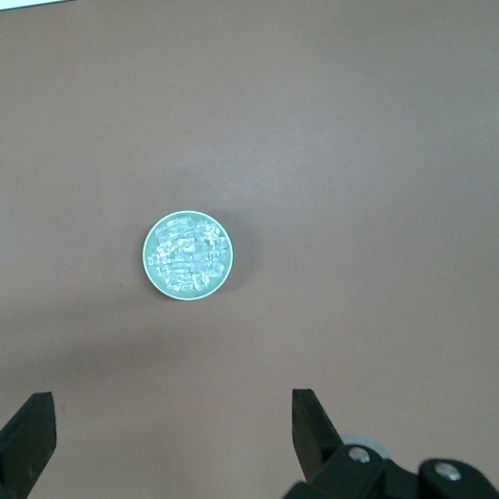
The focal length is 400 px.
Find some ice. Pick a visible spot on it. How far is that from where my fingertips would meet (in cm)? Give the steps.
Where the fingertips would meet: at (174, 397), depth ≈ 16.4 cm
Ice: at (187, 254), depth ≈ 61.8 cm
Ahead = object depth - fingertip depth = 61.8 - 16.4 = 45.4 cm
Right of the fingertips ≈ -0.9 cm
Down from the fingertips ≈ -5.5 cm
Straight-line distance = √(ahead² + right² + down²) = √(45.4² + (-0.9)² + (-5.5)²) = 45.7 cm
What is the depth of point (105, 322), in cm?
66.1
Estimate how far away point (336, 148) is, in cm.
64.9
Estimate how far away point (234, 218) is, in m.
0.654
